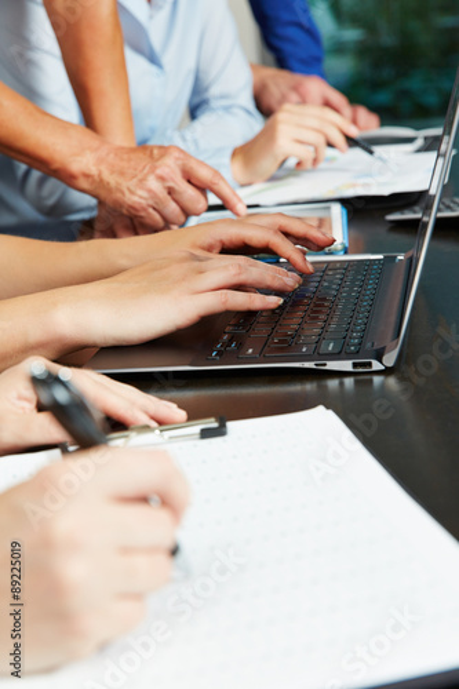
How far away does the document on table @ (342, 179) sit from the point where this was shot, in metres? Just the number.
1.280
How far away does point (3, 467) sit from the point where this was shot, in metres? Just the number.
0.662
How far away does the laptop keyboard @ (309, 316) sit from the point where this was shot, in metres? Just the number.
0.821
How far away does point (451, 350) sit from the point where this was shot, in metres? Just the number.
0.772
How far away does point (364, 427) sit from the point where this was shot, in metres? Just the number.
0.677
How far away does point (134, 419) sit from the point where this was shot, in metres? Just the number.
0.680
